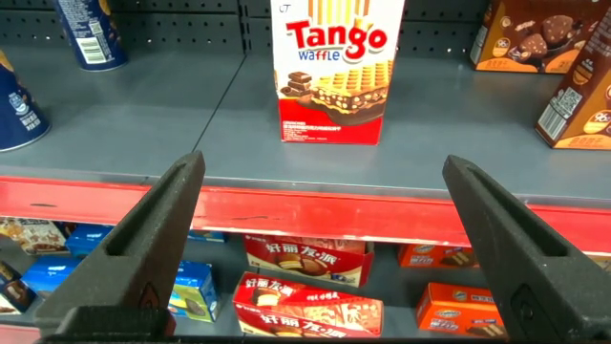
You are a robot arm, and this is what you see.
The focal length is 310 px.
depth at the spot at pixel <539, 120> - 31.0 centimeters
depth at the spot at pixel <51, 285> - 48.9 centimeters
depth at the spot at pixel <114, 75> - 41.7 centimeters
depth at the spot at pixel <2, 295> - 54.3 centimeters
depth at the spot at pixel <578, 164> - 27.7 centimeters
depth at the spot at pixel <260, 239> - 56.6 centimeters
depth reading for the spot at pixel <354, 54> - 24.4 centimeters
